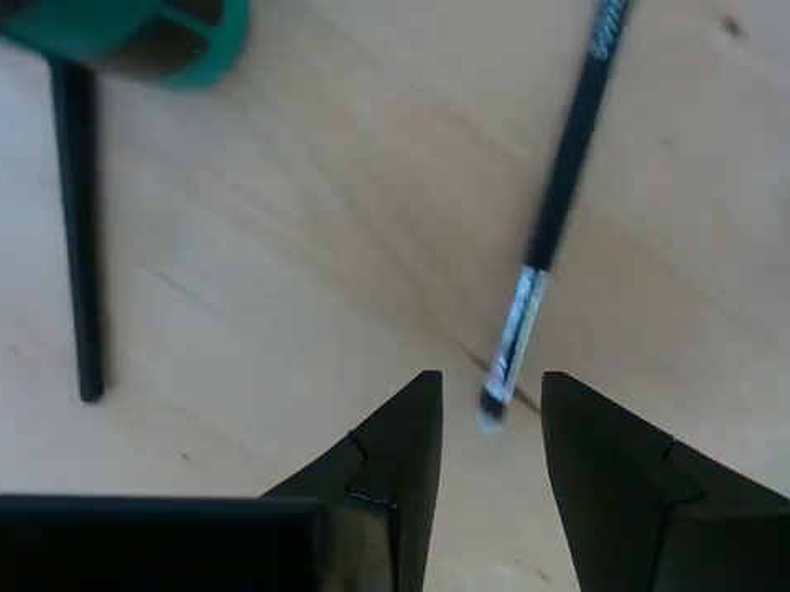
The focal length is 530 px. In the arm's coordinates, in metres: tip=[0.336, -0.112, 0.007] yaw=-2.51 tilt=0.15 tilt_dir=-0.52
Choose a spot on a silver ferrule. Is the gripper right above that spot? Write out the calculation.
Silver ferrule: at (499, 385)
Where the gripper would land: (489, 372)
Gap right in the image ~ 0.003 m
Gap up in the image ~ -0.003 m
Image right, in the arm's axes = (cos(yaw), sin(yaw)) = (cos(-2.51), sin(-2.51)) = (-0.807, -0.590)
Image up, in the arm's axes = (-sin(yaw), cos(yaw)) = (0.590, -0.807)
Move = gap right * image right + gap up * image up = 0.003 * (-0.807, -0.590) + (-0.003) * (0.590, -0.807) = (-0.004, 0.001) m
Target = tip + move = (0.336, -0.112) + (-0.004, 0.001) = (0.332, -0.111) m
Length of the move = sqrt((-0.004)**2 + 0.001**2) = 0.004 m
Lined up (within 0.02 m)? 0.004 < 0.02, so yes
